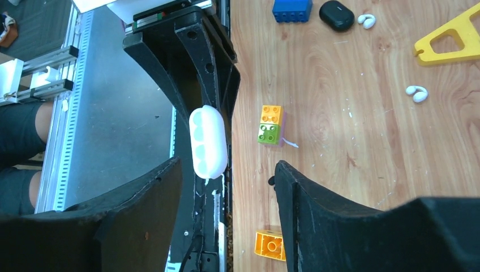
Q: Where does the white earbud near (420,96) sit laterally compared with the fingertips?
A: right by 26.7 centimeters
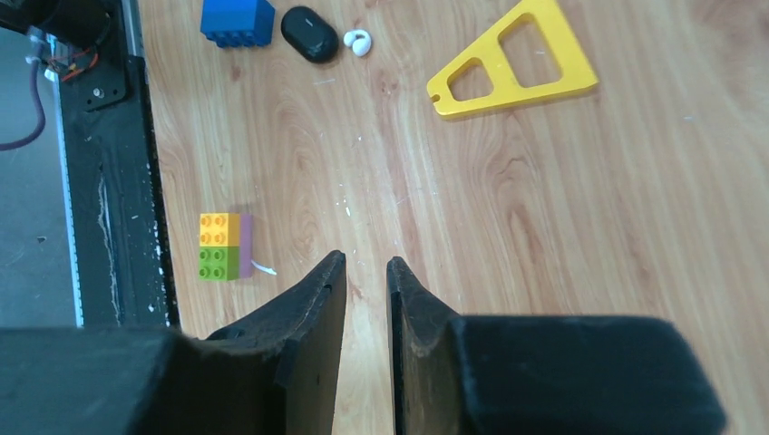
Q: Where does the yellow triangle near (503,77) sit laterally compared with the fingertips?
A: right by 10.8 centimeters
